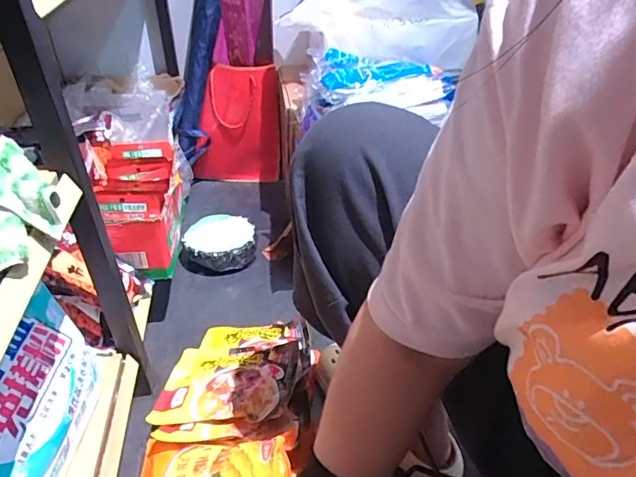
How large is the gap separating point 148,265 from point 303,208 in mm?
486

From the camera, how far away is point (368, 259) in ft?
1.456

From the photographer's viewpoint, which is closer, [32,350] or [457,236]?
[457,236]

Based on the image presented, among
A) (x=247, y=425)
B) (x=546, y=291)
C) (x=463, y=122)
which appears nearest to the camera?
(x=546, y=291)

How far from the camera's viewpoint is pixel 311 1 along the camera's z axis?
3.807 feet

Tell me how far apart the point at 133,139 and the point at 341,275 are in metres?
0.748

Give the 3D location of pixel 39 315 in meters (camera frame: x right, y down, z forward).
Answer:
(-0.348, 0.097, 0.569)

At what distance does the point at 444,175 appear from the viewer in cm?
27.6

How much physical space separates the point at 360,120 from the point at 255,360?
0.467 meters

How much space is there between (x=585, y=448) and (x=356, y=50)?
99.4cm

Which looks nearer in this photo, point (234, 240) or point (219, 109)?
point (234, 240)

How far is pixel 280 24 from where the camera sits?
1164 millimetres

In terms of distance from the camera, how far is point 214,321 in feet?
3.123

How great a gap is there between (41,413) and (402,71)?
2.423ft

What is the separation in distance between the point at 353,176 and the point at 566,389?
0.266 m

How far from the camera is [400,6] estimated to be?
1.052 meters

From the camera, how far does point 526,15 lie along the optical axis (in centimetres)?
20.7

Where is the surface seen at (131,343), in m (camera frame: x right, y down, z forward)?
(-0.295, 0.167, 0.727)

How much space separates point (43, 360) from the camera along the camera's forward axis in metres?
0.547

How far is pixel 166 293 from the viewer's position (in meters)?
0.994

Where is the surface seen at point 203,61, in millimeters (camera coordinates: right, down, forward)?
(-324, -496, 1328)

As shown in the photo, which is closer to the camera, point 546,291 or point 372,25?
point 546,291

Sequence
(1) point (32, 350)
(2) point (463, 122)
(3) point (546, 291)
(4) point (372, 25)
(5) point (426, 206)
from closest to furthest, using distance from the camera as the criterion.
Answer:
(3) point (546, 291) < (2) point (463, 122) < (5) point (426, 206) < (1) point (32, 350) < (4) point (372, 25)
